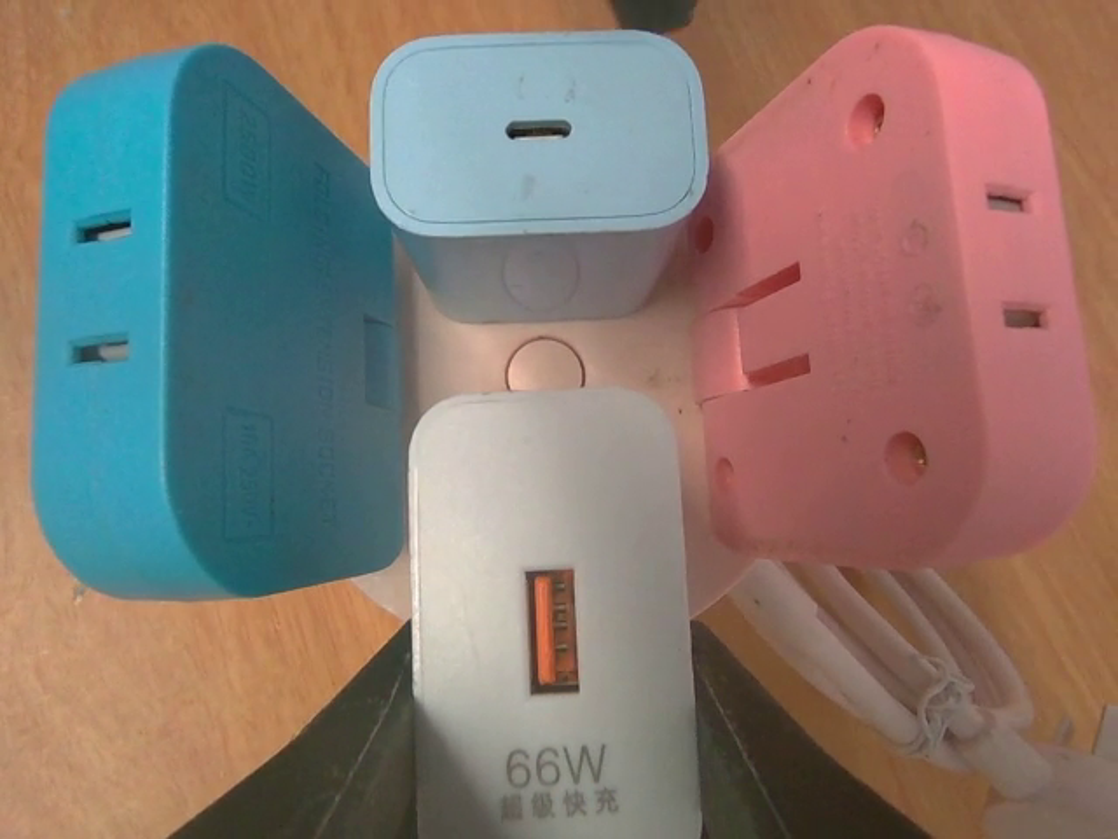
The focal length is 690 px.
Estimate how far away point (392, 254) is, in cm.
11.4
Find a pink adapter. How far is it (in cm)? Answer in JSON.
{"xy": [895, 388], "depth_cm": 7.4}
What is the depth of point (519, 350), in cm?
11.9
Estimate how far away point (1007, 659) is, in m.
0.223
